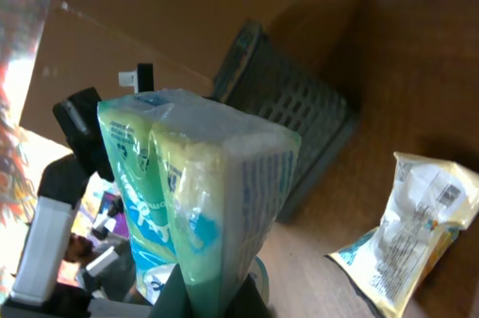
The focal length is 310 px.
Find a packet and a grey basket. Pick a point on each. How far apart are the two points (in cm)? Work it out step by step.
Packet: pixel (439, 193), depth: about 37.9 cm
Grey basket: pixel (265, 86), depth: about 57.1 cm
Difference across the image: about 26.1 cm
Depth difference = 57.1 - 37.9 = 19.2 cm
Distance = sqrt(difference across the image^2 + depth difference^2) = sqrt(26.1^2 + 19.2^2) = 32.4 cm
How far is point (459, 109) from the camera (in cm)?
43.6
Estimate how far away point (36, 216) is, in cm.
46.4
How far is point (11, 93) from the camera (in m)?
2.52
